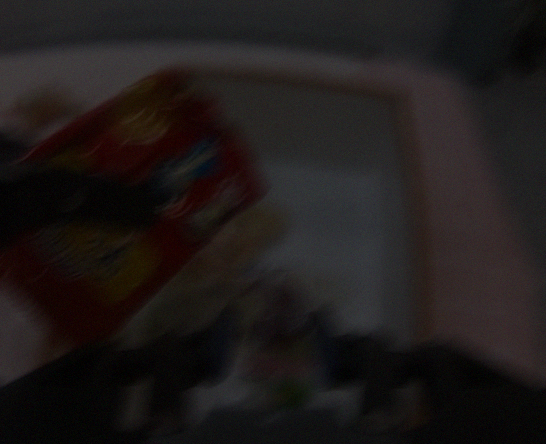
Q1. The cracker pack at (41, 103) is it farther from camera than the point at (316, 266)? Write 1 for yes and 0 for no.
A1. 1

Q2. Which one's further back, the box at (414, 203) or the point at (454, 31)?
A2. The more distant is the point at (454, 31).

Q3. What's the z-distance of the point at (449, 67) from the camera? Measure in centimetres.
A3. I'd estimate 121.7 cm.

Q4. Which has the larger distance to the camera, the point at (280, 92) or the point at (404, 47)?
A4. The point at (404, 47) is more distant.

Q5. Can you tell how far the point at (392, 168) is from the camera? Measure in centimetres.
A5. Its depth is about 29.6 cm.

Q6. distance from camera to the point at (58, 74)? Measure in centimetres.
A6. I'd estimate 48.6 cm.

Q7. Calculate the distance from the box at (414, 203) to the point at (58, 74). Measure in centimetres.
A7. Just about 56.0 cm.

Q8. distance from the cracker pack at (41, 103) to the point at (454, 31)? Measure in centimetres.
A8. My estimate is 135.4 cm.

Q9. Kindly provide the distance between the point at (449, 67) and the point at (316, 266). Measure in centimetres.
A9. 128.5 cm

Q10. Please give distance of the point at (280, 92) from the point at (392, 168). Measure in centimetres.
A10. 11.5 cm or so.

